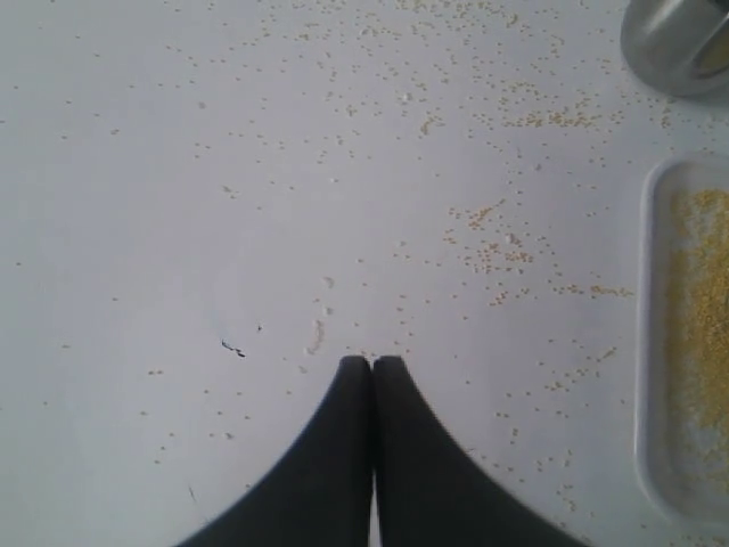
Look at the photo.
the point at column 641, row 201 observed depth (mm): 316
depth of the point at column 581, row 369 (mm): 292
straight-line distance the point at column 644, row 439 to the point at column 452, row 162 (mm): 175
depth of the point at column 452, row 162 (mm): 326
